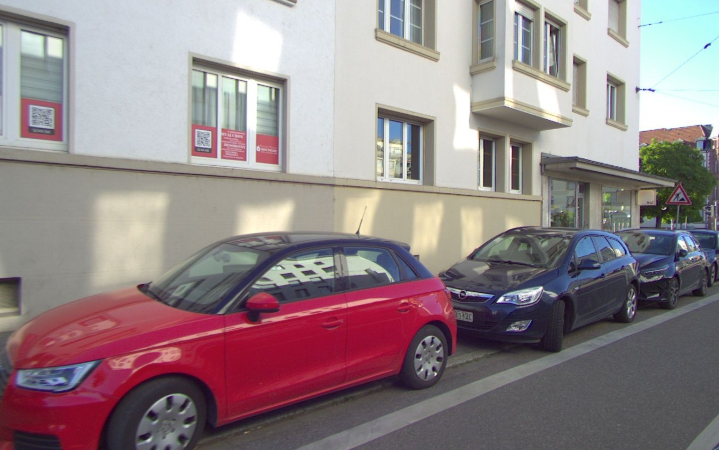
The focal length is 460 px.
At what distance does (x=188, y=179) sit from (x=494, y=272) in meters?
4.60

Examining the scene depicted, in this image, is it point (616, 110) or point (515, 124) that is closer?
point (515, 124)

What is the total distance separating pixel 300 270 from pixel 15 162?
13.0 ft

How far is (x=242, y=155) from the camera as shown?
7858 mm

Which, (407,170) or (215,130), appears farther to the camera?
(407,170)

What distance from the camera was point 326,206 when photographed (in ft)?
28.6

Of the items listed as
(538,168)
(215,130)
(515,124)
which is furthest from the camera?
(538,168)

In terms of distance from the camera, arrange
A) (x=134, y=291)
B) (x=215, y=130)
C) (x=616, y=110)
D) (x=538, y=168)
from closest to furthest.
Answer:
(x=134, y=291) < (x=215, y=130) < (x=538, y=168) < (x=616, y=110)

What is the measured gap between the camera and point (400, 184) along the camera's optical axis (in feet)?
32.7

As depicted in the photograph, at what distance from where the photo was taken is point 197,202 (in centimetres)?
705

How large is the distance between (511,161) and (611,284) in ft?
23.7

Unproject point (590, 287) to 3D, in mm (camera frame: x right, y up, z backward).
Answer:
(3127, -816, -6346)

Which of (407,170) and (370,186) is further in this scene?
(407,170)

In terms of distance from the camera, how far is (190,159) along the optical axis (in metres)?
7.08

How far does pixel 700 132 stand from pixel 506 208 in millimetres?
87297

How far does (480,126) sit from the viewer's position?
12.0 meters

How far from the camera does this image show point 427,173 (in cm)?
1098

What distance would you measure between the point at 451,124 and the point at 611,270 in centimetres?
552

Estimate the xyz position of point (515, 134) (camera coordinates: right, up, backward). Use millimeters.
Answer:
(4387, 2448, -13133)

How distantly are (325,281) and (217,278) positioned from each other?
1.92m

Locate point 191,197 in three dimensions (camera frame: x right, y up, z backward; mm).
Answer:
(-2561, 399, -6998)

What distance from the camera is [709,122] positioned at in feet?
263

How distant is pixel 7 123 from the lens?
571cm
